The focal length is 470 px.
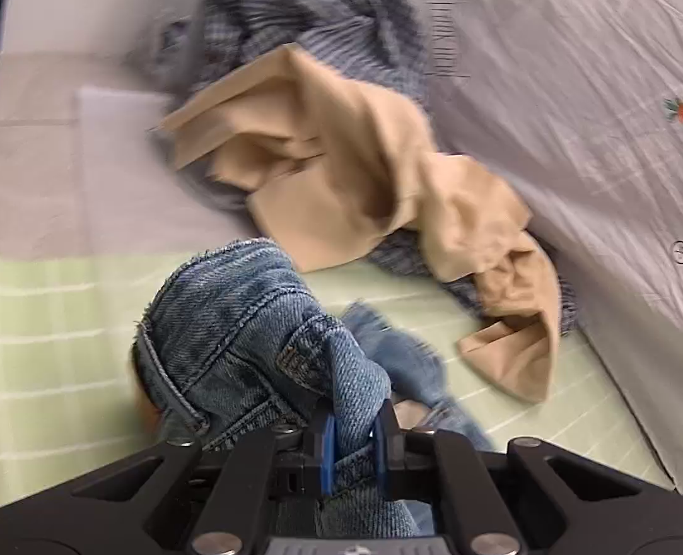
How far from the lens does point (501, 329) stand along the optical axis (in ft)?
1.484

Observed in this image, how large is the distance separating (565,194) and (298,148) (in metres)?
0.375

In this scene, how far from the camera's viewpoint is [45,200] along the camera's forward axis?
321 mm

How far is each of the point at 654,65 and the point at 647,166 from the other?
0.440ft

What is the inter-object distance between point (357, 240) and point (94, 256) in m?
0.228

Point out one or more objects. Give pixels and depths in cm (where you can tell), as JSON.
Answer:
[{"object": "jeans", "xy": [256, 342]}, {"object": "green checked mat", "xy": [41, 318], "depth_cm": 26.2}, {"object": "tan garment", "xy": [375, 190], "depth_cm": 41.1}]

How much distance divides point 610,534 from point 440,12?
650 mm

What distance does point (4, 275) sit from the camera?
0.263 m

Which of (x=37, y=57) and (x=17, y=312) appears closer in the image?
(x=17, y=312)

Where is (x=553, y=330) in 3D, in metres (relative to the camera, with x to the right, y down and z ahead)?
(0.201, 0.050, 0.411)

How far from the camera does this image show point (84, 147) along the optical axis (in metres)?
0.376

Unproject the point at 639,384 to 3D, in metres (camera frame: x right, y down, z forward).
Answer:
(0.401, 0.144, 0.526)

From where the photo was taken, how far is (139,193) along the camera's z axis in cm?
37.5

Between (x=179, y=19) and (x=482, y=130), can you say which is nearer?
(x=179, y=19)

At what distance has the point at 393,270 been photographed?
46.8cm

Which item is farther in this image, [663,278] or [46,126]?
[663,278]

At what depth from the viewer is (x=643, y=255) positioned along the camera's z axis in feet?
1.657

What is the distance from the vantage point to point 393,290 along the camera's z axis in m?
0.457
